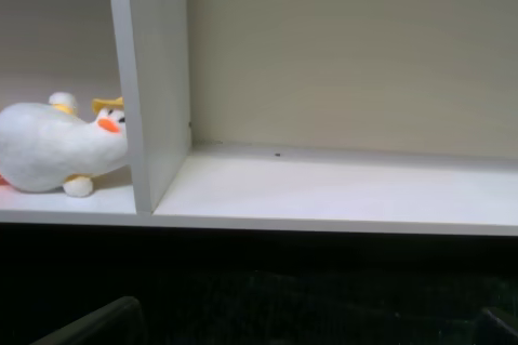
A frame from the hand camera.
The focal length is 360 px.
the goose plush offset left or right of the jaws: left: 21.8 centimetres
the goose plush forward separation from the gripper tips along the approach axis: 19.4 centimetres
